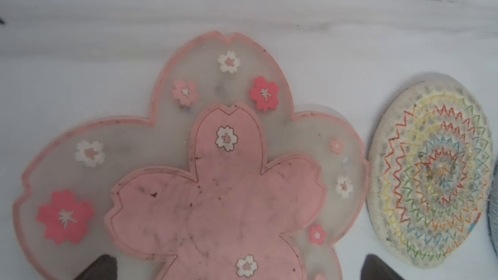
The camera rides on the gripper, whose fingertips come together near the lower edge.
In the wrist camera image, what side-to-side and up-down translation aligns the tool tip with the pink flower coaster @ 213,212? Left: 0.4 inches, up: 0.2 inches.
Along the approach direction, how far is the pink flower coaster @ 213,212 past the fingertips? 1.0 inches.
